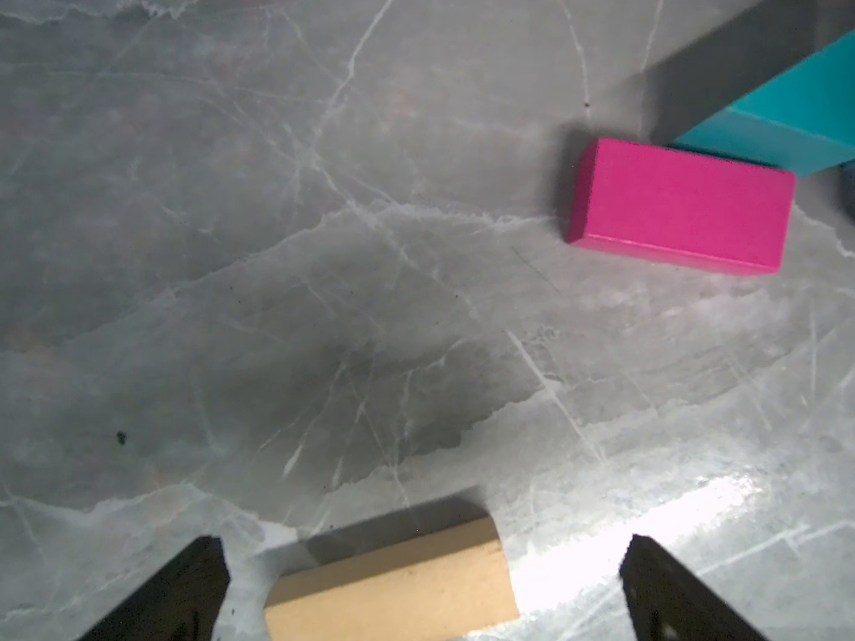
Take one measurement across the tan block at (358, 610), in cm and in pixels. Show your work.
Actual size: about 7.6 cm
Opposite edges: (270, 636), (508, 567)
Apparent size = sqrt((508 - 270)^2 + (636 - 567)^2) = 248 px
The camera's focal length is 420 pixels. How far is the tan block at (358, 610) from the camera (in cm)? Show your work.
Distance from the camera = focal length * actual size / apparent size = 420 * 7.6 / 248 = 12.9 cm
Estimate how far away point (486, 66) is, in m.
0.138
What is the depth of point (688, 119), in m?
0.139
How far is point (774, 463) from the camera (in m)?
0.141
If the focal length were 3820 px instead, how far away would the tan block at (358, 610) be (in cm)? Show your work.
Distance from the camera = focal length * actual size / apparent size = 3820 * 7.6 / 248 = 117.1 cm
